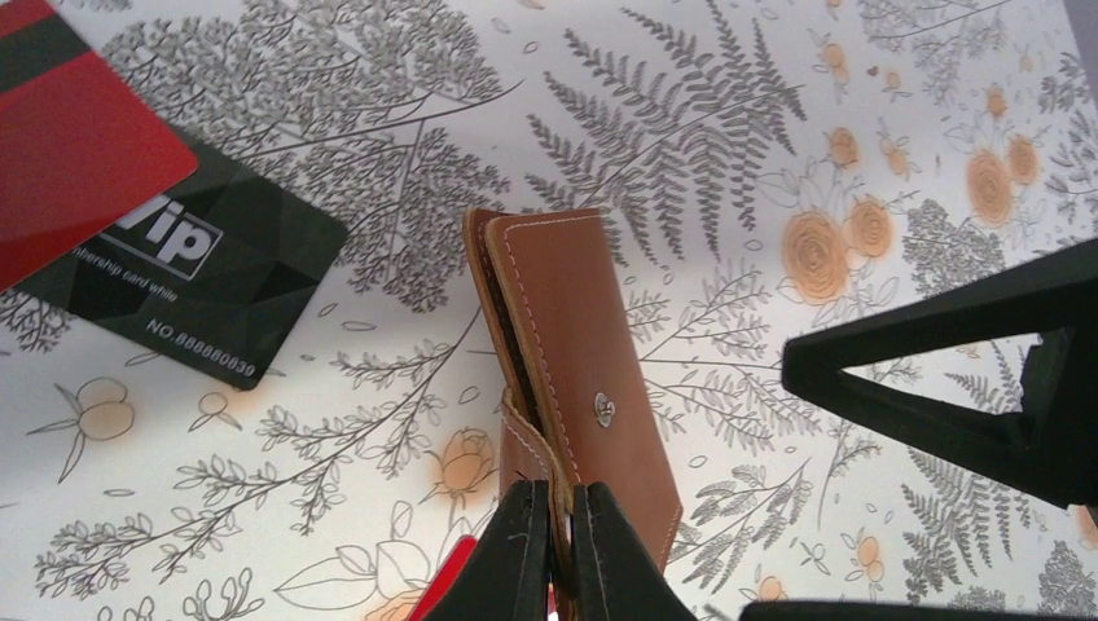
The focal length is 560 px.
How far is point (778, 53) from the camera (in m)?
0.246
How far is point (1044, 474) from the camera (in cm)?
13.9
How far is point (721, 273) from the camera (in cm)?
22.0
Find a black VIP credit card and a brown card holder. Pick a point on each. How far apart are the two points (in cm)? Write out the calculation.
Black VIP credit card: pixel (196, 278), depth ~ 14.6 cm
Brown card holder: pixel (582, 434), depth ~ 12.8 cm
Difference across the image ~ 10.7 cm
Depth difference = 14.6 - 12.8 = 1.8 cm
Distance = sqrt(difference across the image**2 + depth difference**2) = sqrt(10.7**2 + 1.8**2) = 10.9 cm
